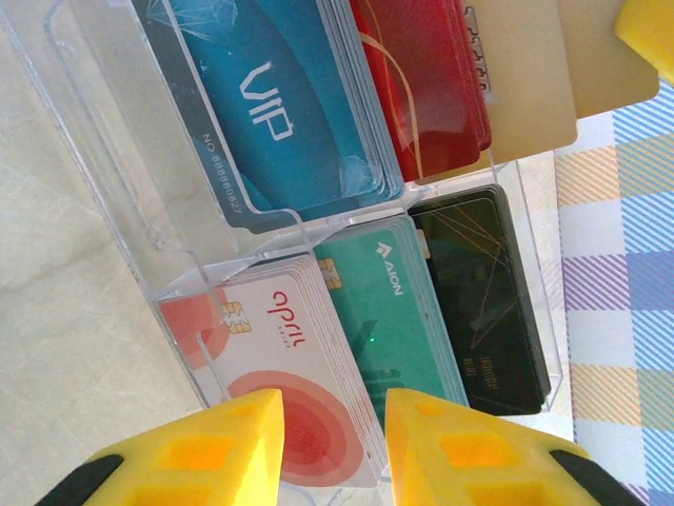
Input: I need to know: is the white-red card at x=279, y=359 over 6.7 centimetres from the camera? Write 1 for yes and 0 for no.
Output: 1
Input: Range to the surface at x=97, y=203? No need to be exact. Say it as you would aloud.
Output: Thirteen centimetres
Input: What's the distance from my viewpoint to the surface at x=430, y=271? No need to be exact. Say it as you would aloud.
Output: Fourteen centimetres
Input: depth of the surface at x=261, y=137
No need to be exact. Say it as you would aloud.
Output: Thirteen centimetres
Input: Is the surface at x=127, y=47 more than 6 centimetres from where the picture was taken? Write 1 for yes and 0 for no.
Output: 1
